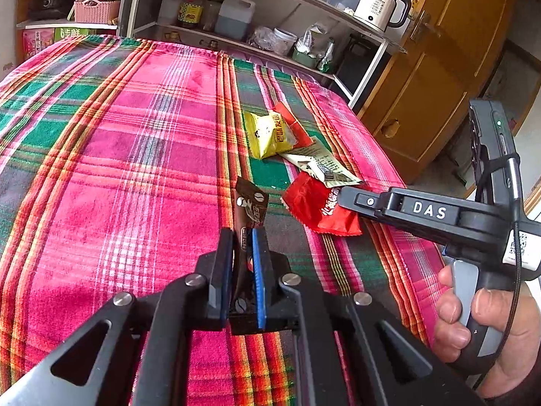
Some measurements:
> Tell me which of the kettle and the yellow packet sits nearer to the lens.
1. the kettle
2. the yellow packet
2
> For a 19 mm opening, is the yellow packet narrow enough?
1. Yes
2. No
2
